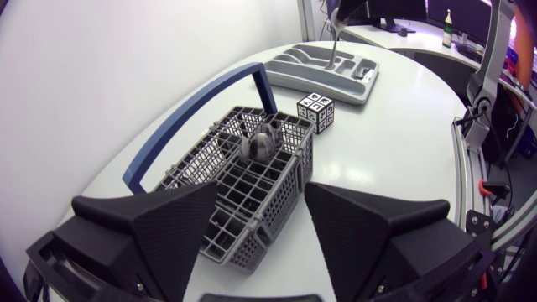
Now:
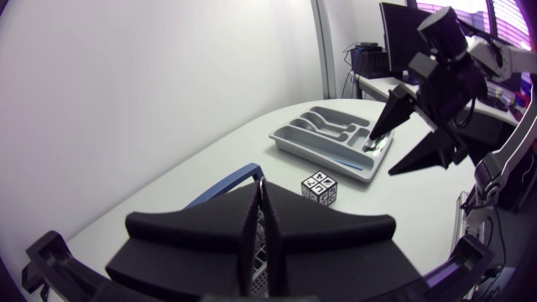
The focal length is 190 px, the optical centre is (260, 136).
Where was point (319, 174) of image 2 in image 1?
[313, 94]
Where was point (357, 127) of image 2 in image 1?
[342, 59]
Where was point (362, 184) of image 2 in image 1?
[357, 108]
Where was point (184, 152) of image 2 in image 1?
[165, 101]
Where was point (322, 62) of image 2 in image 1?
[300, 6]
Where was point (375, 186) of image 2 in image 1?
[370, 109]
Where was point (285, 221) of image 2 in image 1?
on the gripper
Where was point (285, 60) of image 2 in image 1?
[262, 7]
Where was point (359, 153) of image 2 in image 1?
[349, 79]
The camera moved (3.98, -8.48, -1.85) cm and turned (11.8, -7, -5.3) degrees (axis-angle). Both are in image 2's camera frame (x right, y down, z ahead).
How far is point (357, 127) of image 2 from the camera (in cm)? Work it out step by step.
In image 1: (342, 59)
Lens distortion: too large to triangulate
Estimated depth ~ 58.9 cm
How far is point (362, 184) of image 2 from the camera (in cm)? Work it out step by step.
In image 1: (357, 108)
Lens distortion: too large to triangulate
Estimated depth ~ 43.2 cm
